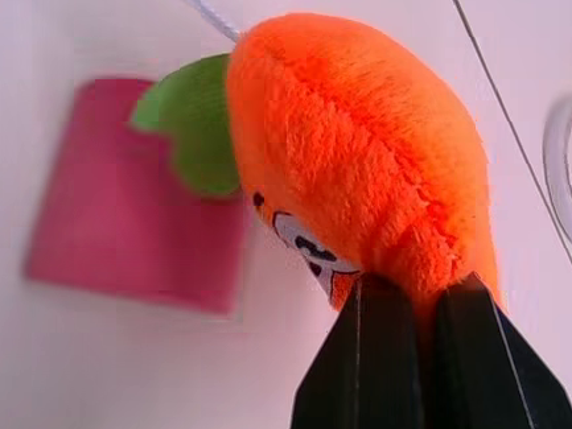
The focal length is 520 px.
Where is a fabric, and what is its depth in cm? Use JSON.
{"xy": [357, 144], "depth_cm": 8.0}
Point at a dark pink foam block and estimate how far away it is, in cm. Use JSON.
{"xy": [122, 230], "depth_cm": 14.1}
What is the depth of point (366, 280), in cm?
8.0
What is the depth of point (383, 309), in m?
0.072
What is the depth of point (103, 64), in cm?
15.1
